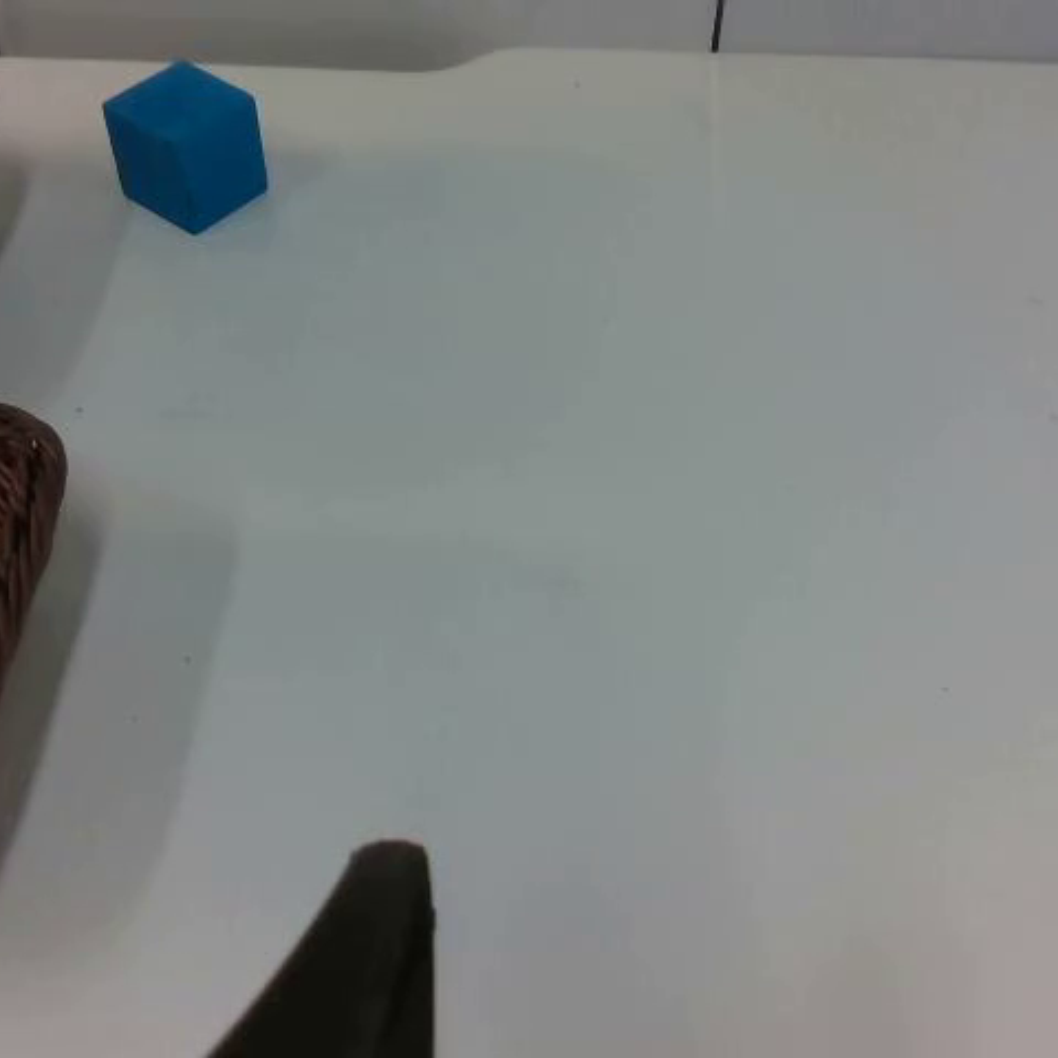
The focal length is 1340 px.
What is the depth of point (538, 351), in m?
0.58
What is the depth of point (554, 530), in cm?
51.1
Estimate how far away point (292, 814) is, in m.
0.43
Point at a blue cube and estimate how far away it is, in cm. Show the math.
Position in the image: (188, 144)
Edges: (121, 182), (255, 111)
Size in pixels = √((255 − 121)² + (182 − 111)²) = 152 px
True size ≈ 7.3 cm
Distance = focal length × true size / size in pixels = 1340 × 7.3 / 152 = 64.4 cm
